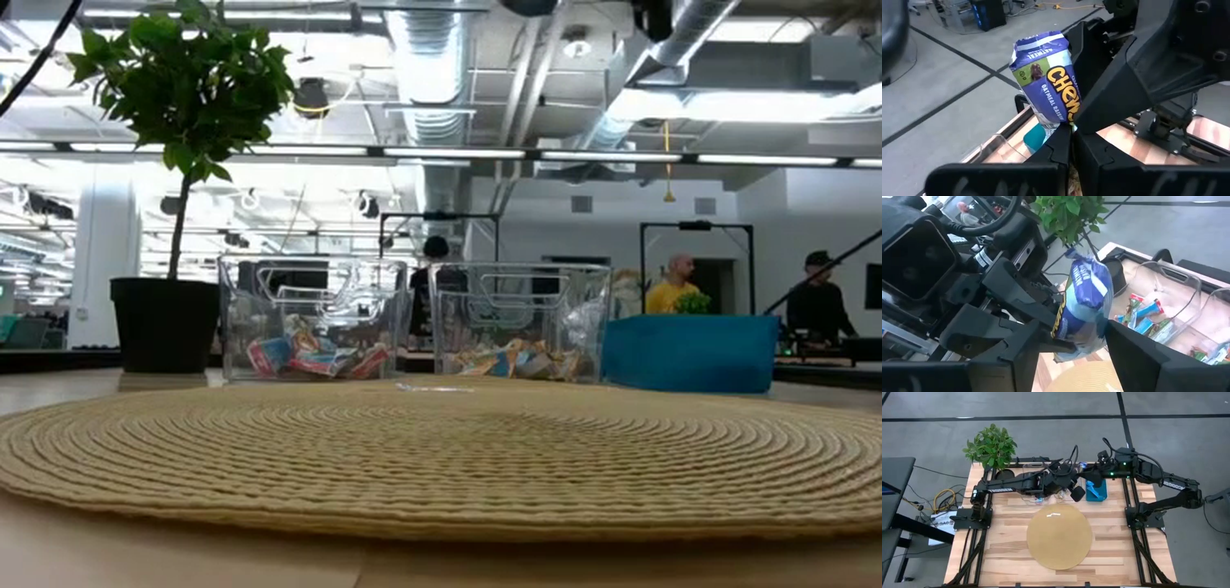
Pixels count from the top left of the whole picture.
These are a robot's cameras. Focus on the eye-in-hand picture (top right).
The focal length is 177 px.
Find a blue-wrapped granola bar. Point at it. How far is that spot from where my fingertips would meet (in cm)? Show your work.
Where the fingertips would meet: at (1073, 130), depth ≈ 11.0 cm
Blue-wrapped granola bar: at (1045, 76), depth ≈ 9.5 cm
Ahead = object depth − fingertip depth = 9.5 − 11.0 = -1.5 cm
Right of the fingertips ≈ -1.6 cm
Down from the fingertips ≈ -3.2 cm
Distance = √(ahead² + right² + down²) = √((-1.5)² + (-1.6)² + (-3.2)²) = 3.9 cm
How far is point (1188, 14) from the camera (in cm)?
7.9
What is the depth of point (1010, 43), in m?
2.797
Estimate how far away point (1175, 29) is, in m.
0.086
